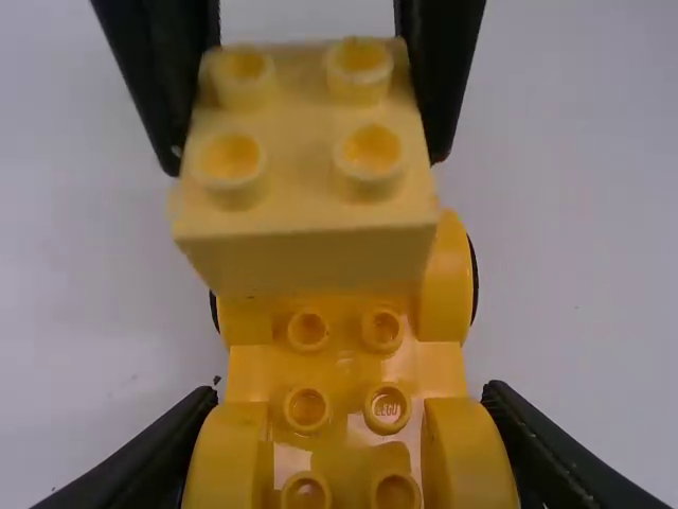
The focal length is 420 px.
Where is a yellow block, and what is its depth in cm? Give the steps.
Position in the image: (304, 193)
Edge pixels: (181, 174), (428, 160)
Span in the image = sqrt((428 - 181)^2 + (174 - 160)^2) = 247 px
Physical span ≈ 3.4 cm
Distance = focal length * physical span / span in the image = 420 * 3.4 / 247 = 5.8 cm
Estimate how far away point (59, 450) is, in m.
0.099
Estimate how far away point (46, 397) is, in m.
0.105
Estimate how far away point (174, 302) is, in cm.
11.8
